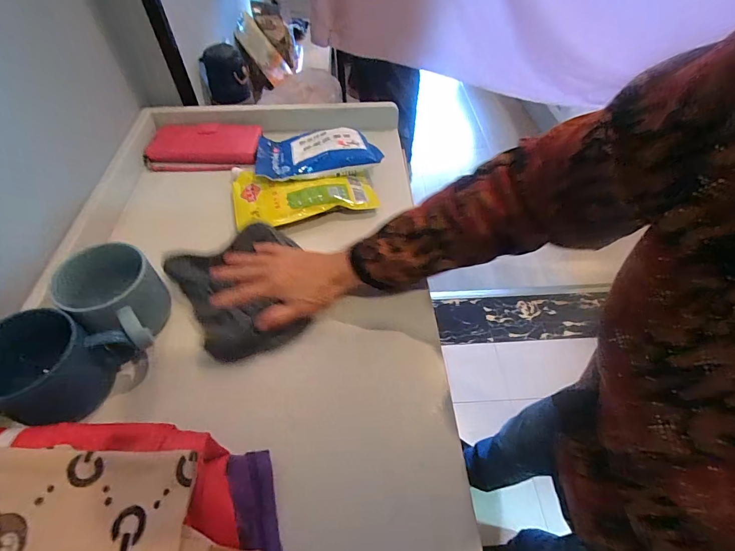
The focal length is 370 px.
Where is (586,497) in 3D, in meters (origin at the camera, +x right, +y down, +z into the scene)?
(0.194, 0.197, 0.332)

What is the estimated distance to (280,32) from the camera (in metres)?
0.947

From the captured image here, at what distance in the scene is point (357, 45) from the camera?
2.901 feet

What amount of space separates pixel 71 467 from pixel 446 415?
0.955ft

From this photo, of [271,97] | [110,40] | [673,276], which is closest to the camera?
[673,276]

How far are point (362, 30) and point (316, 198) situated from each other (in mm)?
584

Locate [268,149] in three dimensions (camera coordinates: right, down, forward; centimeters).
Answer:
(-15.1, -19.1, 56.9)

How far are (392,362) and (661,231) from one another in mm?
258

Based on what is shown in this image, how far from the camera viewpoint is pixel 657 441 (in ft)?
0.693

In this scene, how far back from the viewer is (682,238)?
192mm

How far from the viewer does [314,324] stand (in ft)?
1.314

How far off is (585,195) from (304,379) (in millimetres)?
293

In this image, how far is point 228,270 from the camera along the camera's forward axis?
1.397 feet

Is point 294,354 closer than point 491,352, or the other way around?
point 294,354

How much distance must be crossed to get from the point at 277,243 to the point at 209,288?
9.6 cm

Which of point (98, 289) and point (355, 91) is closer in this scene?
point (98, 289)

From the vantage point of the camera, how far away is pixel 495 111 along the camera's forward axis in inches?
67.73

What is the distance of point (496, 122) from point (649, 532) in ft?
5.936

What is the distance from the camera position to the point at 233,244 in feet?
1.487

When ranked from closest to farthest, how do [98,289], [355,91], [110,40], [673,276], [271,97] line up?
[673,276]
[98,289]
[110,40]
[271,97]
[355,91]

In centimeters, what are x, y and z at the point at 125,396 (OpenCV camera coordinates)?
(-23.0, 11.5, 35.6)

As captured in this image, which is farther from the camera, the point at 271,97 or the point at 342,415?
the point at 271,97

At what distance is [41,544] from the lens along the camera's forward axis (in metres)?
0.219
